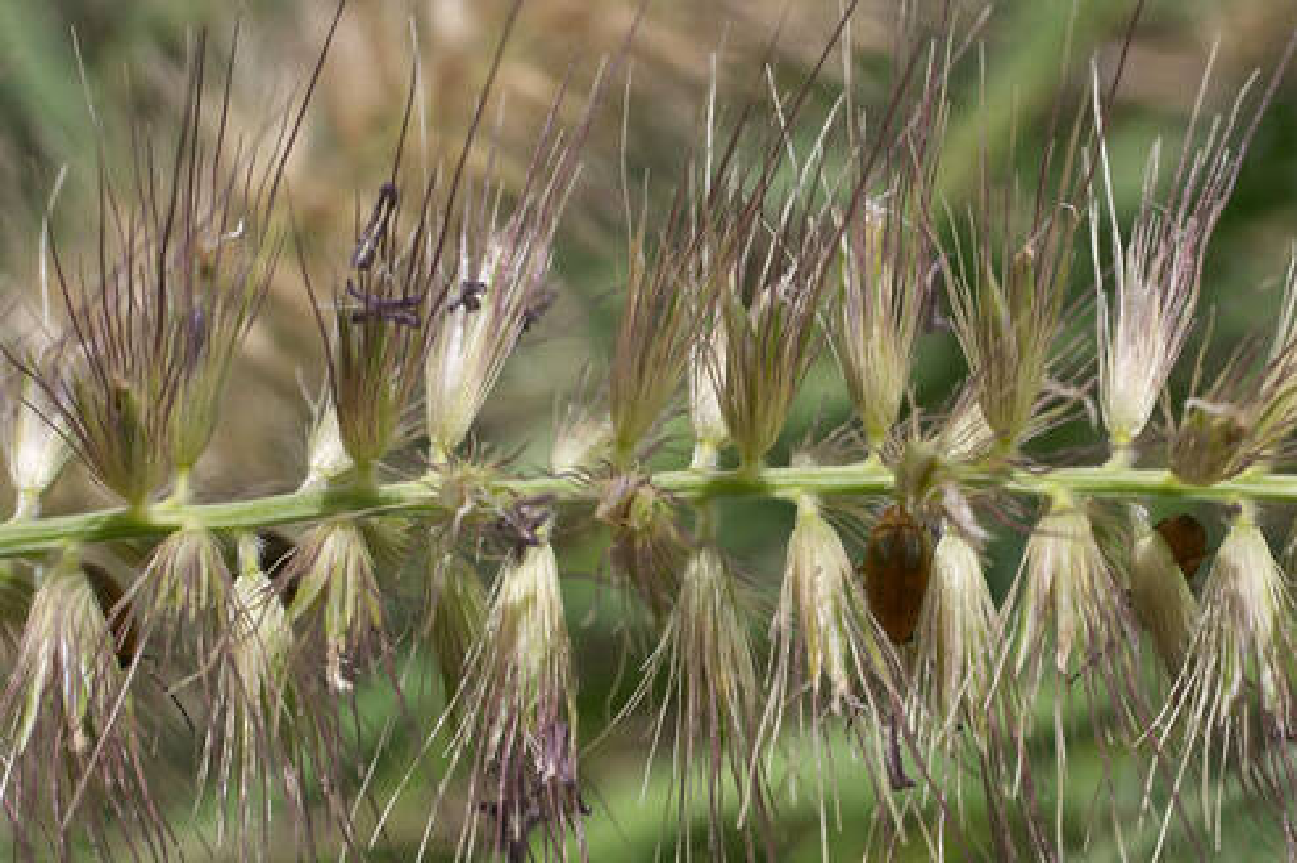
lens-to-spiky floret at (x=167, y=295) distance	9 cm.
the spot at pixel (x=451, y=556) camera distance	9 cm.
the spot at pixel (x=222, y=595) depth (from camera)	9 cm.
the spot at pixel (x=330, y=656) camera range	9 cm.
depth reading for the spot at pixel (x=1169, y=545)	9 cm.
